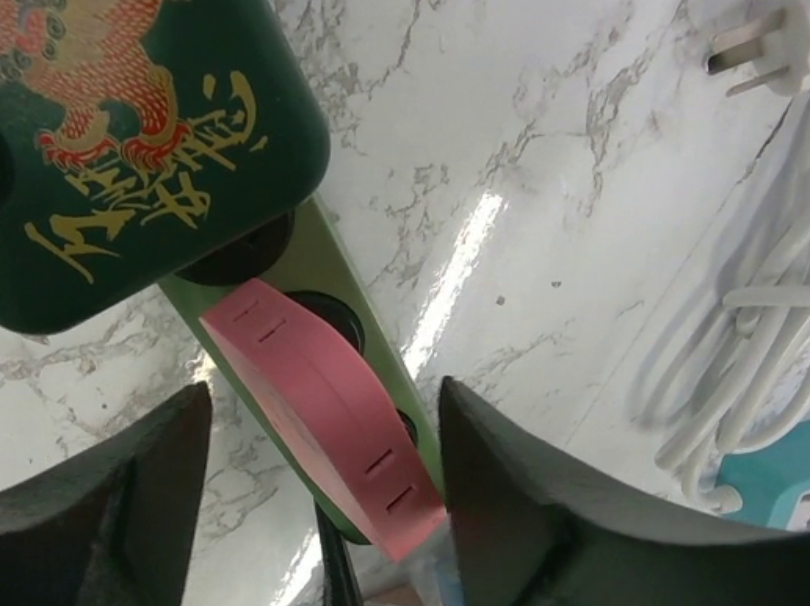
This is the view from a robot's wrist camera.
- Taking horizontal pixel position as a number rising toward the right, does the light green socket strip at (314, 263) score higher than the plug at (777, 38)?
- No.
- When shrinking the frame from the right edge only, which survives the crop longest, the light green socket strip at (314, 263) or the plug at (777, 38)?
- The light green socket strip.
